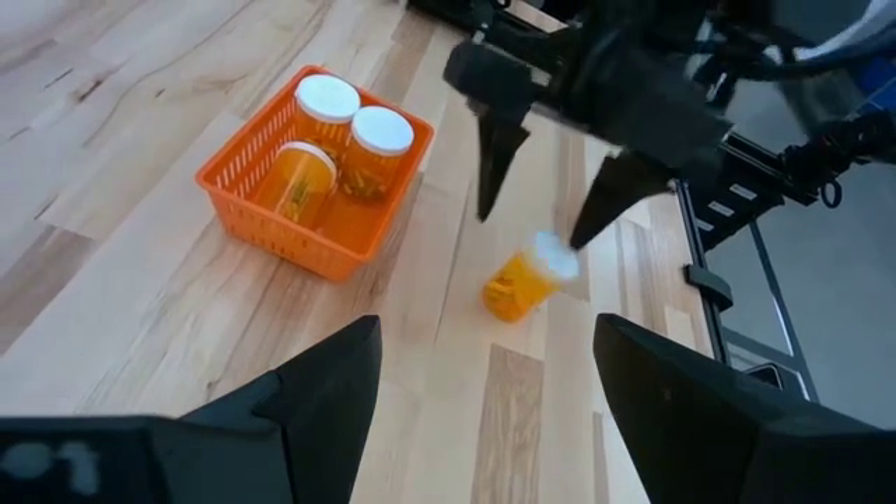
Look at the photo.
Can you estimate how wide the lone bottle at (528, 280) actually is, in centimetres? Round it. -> 4 cm.
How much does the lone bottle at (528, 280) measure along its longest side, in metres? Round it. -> 0.08 m.
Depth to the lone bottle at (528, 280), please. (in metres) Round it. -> 0.32 m.
